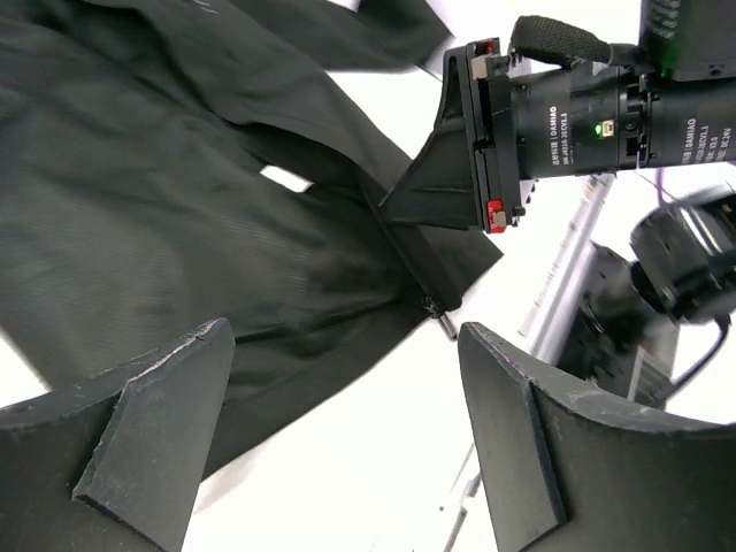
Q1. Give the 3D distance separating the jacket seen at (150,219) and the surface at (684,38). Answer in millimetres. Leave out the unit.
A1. 296

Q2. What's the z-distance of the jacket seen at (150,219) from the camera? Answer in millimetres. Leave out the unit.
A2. 294

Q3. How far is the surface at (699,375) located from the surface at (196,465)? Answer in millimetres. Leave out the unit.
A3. 496

